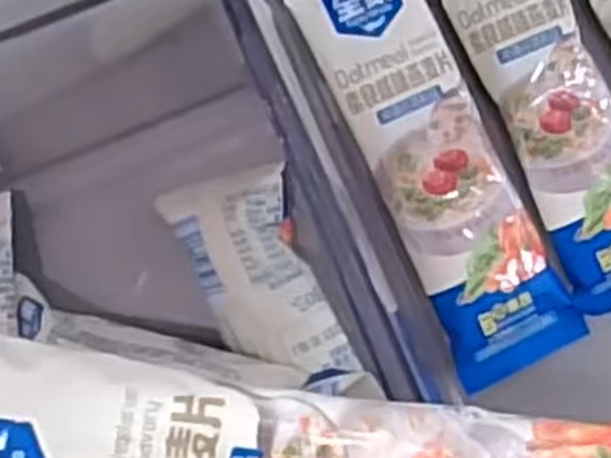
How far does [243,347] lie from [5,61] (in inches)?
5.62

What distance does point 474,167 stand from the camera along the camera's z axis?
381 millimetres

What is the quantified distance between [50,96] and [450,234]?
0.167 m

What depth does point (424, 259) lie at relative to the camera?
38.4 centimetres

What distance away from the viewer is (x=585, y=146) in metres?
0.376

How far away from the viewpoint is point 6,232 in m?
0.397

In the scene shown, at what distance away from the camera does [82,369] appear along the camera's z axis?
0.178 meters

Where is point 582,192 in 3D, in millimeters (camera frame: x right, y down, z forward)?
(107, -14, 378)

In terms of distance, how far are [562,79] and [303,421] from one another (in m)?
0.239

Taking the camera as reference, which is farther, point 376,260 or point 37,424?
point 376,260

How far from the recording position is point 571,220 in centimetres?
38.1

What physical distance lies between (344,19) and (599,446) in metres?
0.227

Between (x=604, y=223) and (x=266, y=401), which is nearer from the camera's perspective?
(x=266, y=401)

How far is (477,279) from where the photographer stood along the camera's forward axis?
0.381 metres

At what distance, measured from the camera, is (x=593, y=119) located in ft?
1.247

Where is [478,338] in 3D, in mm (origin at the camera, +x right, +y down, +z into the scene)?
(67, 42, 385)

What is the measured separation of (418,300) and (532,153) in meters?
0.072

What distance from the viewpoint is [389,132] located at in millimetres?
377

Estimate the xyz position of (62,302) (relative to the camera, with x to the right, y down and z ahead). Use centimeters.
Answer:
(-9.6, 2.9, 42.0)

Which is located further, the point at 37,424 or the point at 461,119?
the point at 461,119
